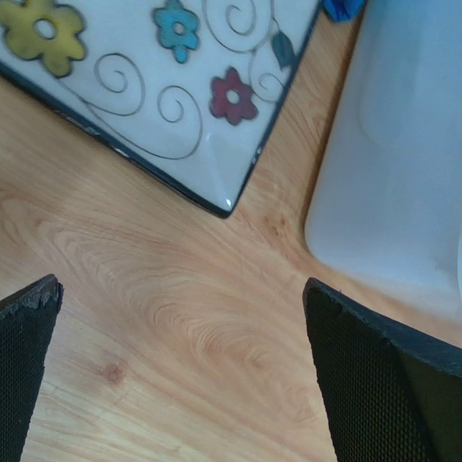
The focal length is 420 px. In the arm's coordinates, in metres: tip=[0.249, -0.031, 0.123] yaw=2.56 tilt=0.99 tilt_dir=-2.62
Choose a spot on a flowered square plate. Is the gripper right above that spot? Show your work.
Flowered square plate: pixel (163, 72)
Going straight down, the gripper lands at: (69, 260)
Gap right in the picture ≈ 0.055 m
Gap up in the picture ≈ 0.117 m
Picture right, in the arm's axes = (cos(yaw), sin(yaw)) = (cos(2.56), sin(2.56)) = (-0.836, 0.549)
Picture up, in the arm's axes = (-sin(yaw), cos(yaw)) = (-0.549, -0.836)
Move = gap right × picture right + gap up × picture up = 0.055 × (-0.836, 0.549) + 0.117 × (-0.549, -0.836) = (-0.110, -0.068) m
Target = tip + move = (0.249, -0.031) + (-0.110, -0.068) = (0.139, -0.099) m
Distance to move = √((-0.110)² + (-0.068)²) = 0.129 m
Lined up (within 0.02 m)? 0.129 ≥ 0.02, so no
